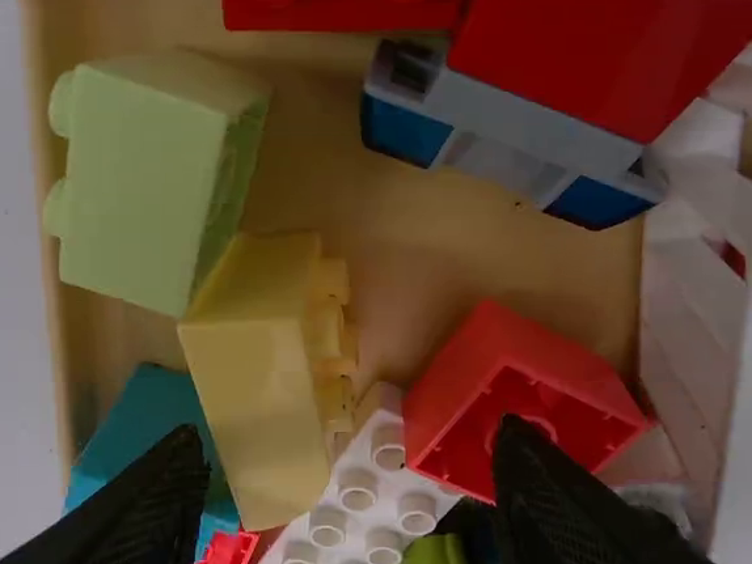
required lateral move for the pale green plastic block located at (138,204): left
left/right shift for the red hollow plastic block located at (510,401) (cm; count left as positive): -3.0
